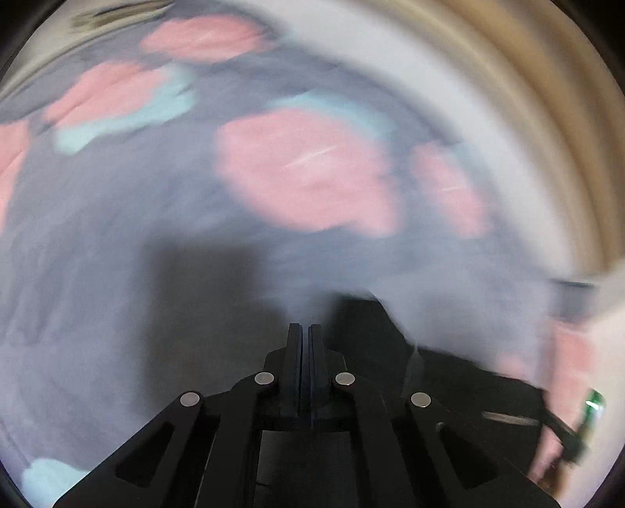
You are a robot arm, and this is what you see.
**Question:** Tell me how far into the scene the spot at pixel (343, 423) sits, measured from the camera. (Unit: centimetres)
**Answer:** Roughly 6.1 cm.

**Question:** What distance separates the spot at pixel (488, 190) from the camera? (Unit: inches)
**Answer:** It's 20.0 in away.

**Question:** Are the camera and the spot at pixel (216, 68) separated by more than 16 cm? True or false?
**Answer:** True.

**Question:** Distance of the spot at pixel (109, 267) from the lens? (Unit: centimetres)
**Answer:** Somewhere near 14.3 cm.

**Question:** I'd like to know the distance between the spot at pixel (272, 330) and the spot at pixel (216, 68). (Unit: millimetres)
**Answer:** Around 438 mm.

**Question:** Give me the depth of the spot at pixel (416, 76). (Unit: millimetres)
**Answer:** 368 mm, roughly.

